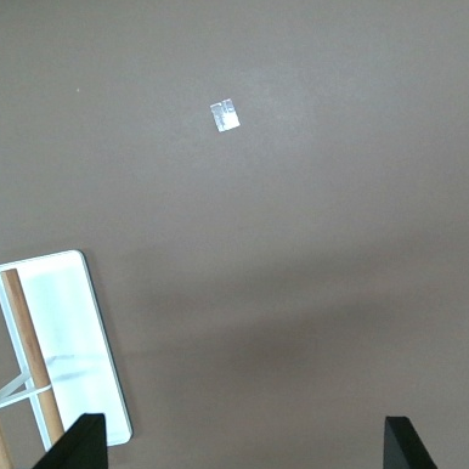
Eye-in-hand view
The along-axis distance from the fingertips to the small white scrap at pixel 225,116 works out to 36 centimeters.
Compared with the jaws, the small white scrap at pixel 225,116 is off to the left.
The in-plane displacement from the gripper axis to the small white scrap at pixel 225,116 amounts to 5 centimeters left and 17 centimeters up.
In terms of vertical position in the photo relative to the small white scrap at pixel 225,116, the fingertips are further down.
